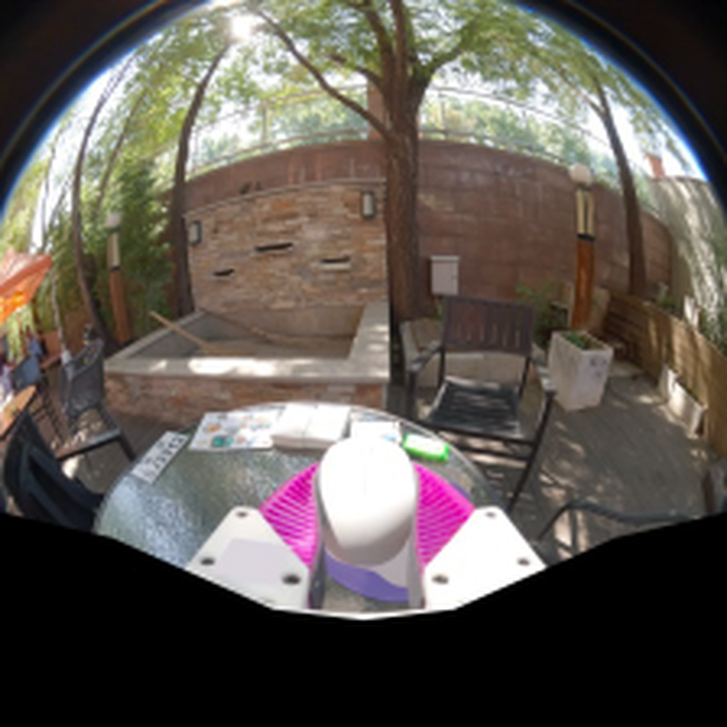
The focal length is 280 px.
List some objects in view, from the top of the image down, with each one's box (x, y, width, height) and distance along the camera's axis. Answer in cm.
1. tree: [169, 45, 61, 273], 291.8 cm
2. wooden lamp post: [568, 162, 26, 169], 187.1 cm
3. wall lamp: [360, 191, 16, 30], 262.4 cm
4. gray electrical box: [432, 256, 29, 39], 299.9 cm
5. black patio chair: [406, 299, 149, 214], 118.5 cm
6. white planter: [548, 331, 65, 78], 164.8 cm
7. white book: [273, 402, 78, 46], 59.7 cm
8. green box: [402, 435, 49, 26], 53.7 cm

